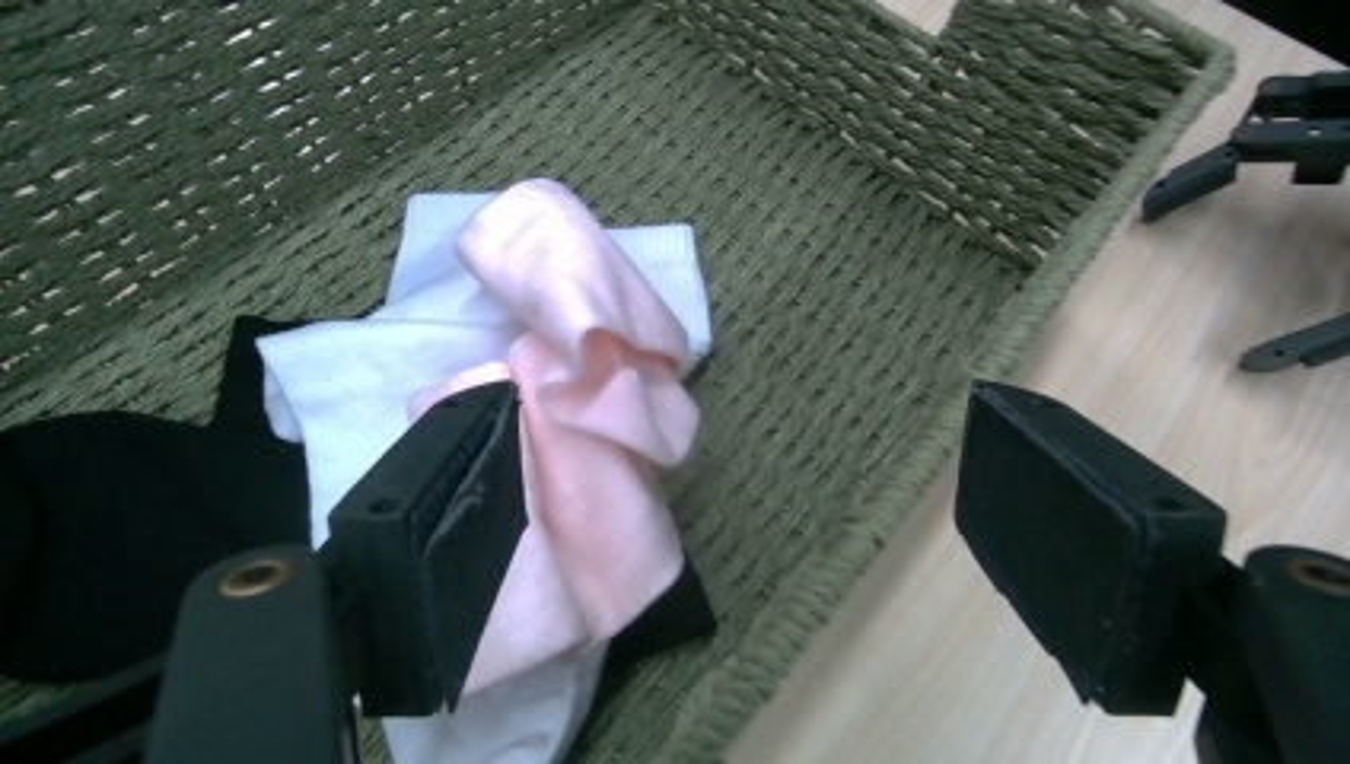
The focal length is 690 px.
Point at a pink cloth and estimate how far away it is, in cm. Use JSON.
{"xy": [596, 358], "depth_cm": 18.0}
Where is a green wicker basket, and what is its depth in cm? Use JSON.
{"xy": [902, 170], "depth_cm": 31.4}
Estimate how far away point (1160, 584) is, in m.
0.07
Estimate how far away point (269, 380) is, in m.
0.23
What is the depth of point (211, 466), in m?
0.21
